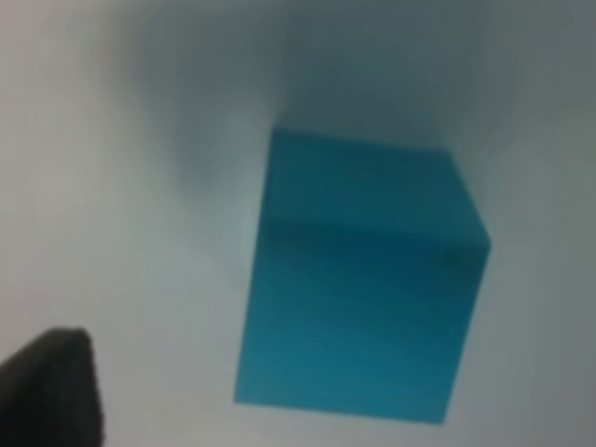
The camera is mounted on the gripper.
Do you know how wide the loose blue cube near <362, 275> is? A rough figure will do.
38 mm
Roughly how long would you say the loose blue cube near <362, 275> is? A rough figure will do.
57 mm
How far away does the loose blue cube near <362, 275> sit from the point where this was shot? A rough figure will do.
130 mm
